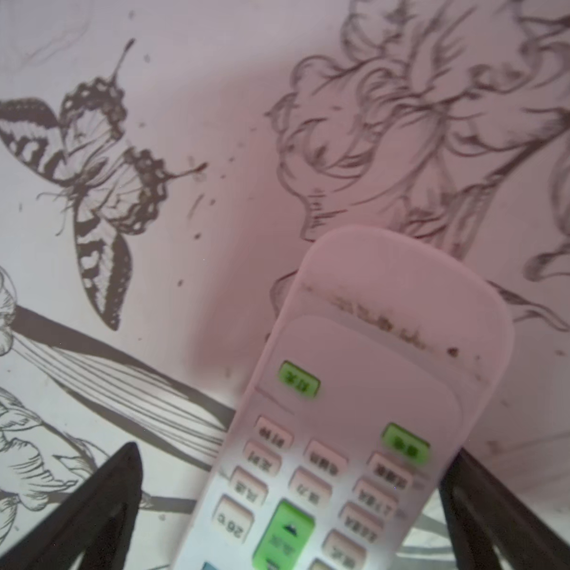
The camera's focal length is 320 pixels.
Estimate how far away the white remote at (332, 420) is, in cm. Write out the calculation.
Physical size ≈ 5.5 cm
Edge pixels: (249, 384), (444, 470)
Size in pixels = √((444 - 249)² + (470 - 384)²) = 213 px
Distance from the camera = focal length · physical size / size in pixels = 320 · 5.5 / 213 = 8.3 cm
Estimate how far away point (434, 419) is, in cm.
8.1
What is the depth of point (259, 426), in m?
0.093
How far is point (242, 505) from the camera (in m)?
0.096
